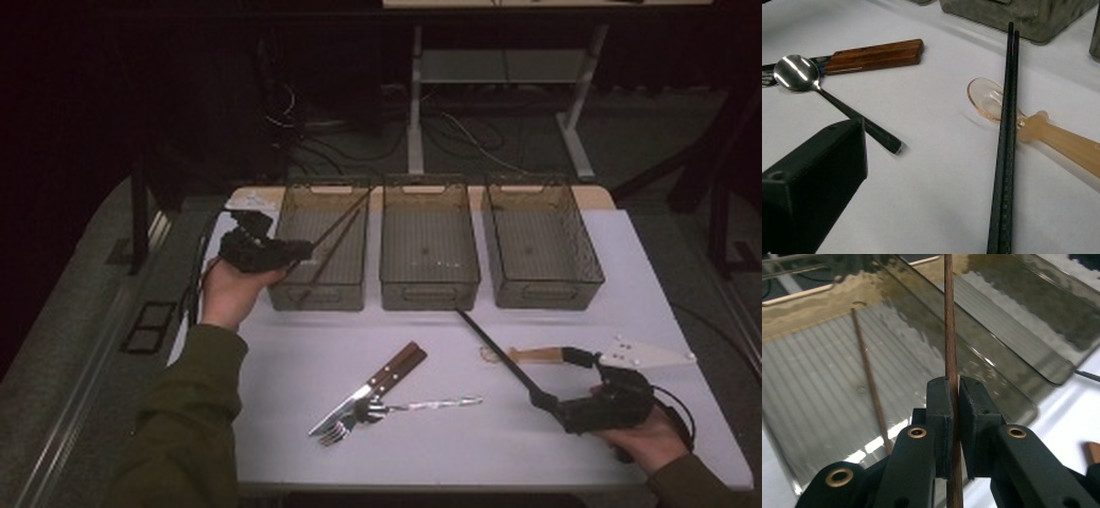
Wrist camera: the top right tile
I'd like the real length of the wooden-handled knife located at (874, 55), please. I need it in metres. Roughly is fine.
Answer:
0.11 m
i need the depth for the wooden-handled knife located at (874, 55)
I need it in metres. Roughly is fine.
Answer:
0.26 m
